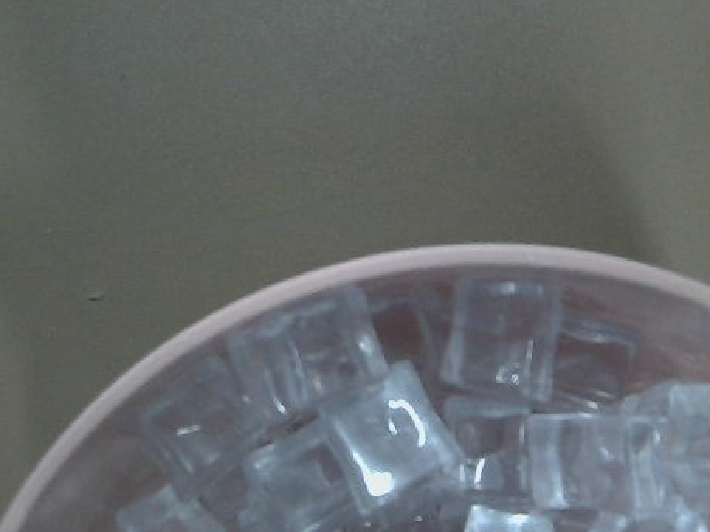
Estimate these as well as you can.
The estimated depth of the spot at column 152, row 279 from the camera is 22.3 centimeters.
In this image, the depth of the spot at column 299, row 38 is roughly 21.8 centimeters.
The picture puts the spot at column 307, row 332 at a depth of 14.7 centimeters.
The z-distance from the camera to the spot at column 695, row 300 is 12.7 centimeters.
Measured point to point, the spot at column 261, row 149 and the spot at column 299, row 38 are 3.6 centimeters apart.
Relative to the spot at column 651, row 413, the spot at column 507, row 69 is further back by 5.8 centimeters.
